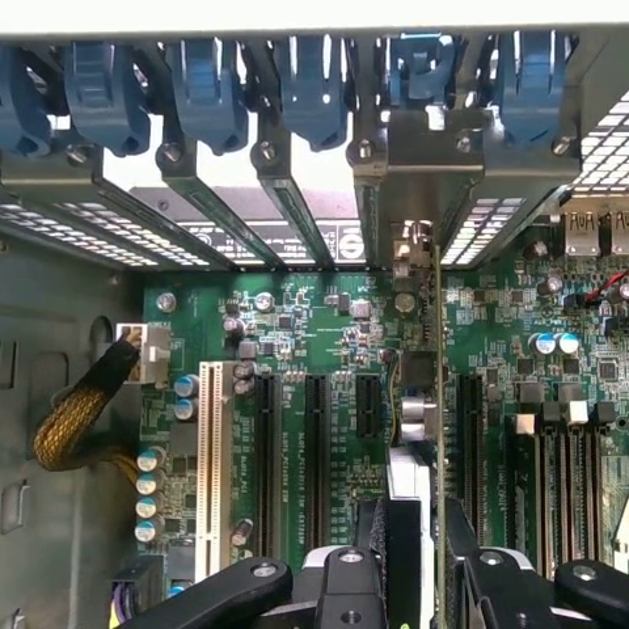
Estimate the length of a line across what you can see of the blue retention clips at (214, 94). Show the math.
Actual span: about 1.2 cm
Opposite edges: (176, 102), (239, 90)
Apparent span = sqrt((239 - 176)^2 + (102 - 90)^2) = 64 px
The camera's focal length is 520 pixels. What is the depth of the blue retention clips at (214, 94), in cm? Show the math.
Distance from the camera = focal length * actual span / apparent span = 520 * 1.2 / 64 = 9.8 cm
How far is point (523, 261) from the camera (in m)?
0.215
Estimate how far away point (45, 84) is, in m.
0.102
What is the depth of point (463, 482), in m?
0.207
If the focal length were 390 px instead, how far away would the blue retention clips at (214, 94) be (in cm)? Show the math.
Distance from the camera = focal length * actual span / apparent span = 390 * 1.2 / 64 = 7.3 cm
